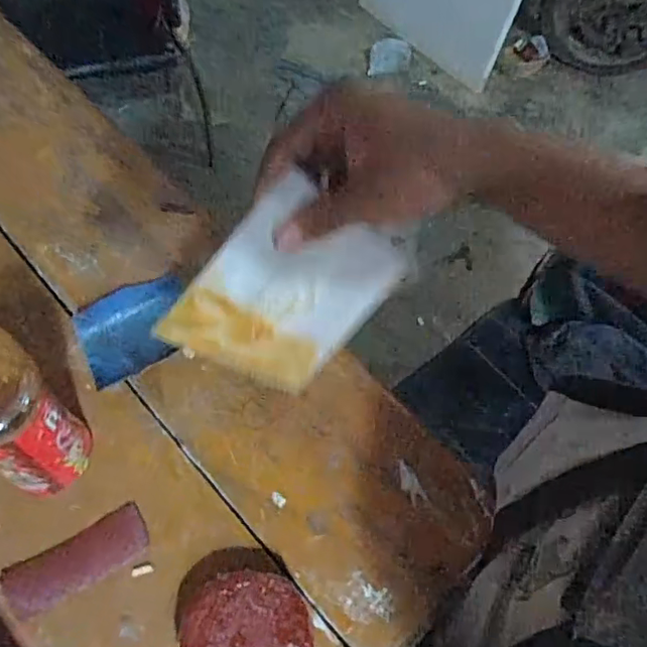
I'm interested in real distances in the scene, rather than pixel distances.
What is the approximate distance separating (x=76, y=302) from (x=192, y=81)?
3.820ft

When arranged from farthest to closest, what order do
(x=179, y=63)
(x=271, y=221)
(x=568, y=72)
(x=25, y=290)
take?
1. (x=568, y=72)
2. (x=179, y=63)
3. (x=25, y=290)
4. (x=271, y=221)

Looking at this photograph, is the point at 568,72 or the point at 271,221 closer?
the point at 271,221

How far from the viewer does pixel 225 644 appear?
1.231 feet

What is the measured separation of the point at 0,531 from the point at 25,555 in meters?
0.028

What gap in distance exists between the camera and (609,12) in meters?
1.899

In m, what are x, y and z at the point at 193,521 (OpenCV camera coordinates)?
(-0.099, 0.151, 0.444)

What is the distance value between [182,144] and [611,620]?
5.386ft

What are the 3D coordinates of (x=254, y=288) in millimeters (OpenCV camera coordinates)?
(-44, -22, 368)

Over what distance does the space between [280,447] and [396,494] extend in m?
0.100

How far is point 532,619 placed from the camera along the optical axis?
343 mm

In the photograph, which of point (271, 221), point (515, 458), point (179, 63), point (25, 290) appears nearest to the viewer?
point (271, 221)

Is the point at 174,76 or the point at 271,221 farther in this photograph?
the point at 174,76

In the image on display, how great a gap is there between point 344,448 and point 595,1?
79.06 inches

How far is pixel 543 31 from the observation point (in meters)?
2.000

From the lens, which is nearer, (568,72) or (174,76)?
(174,76)

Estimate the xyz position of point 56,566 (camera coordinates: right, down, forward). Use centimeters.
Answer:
(-19.3, 17.6, 42.1)

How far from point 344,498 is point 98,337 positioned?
251 mm

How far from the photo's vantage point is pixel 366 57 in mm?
1865

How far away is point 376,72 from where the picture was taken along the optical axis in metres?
1.873

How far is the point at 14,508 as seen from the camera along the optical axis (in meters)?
0.437

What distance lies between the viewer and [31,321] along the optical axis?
1.693ft

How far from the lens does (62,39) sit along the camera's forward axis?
4.693 ft
